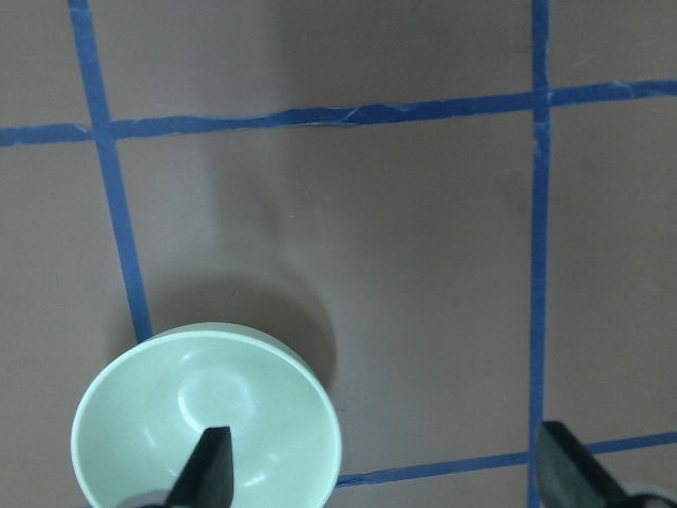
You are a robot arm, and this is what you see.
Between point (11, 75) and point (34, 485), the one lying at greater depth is point (34, 485).
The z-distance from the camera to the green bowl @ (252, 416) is 30.4 centimeters.
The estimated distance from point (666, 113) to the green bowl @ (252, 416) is 30.7 centimeters.
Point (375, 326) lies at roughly 30.7 centimeters from the camera.
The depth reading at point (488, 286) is 30.7 centimeters.
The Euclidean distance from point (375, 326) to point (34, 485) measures 23.7 centimeters.
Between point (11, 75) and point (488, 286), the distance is 28.8 centimeters.
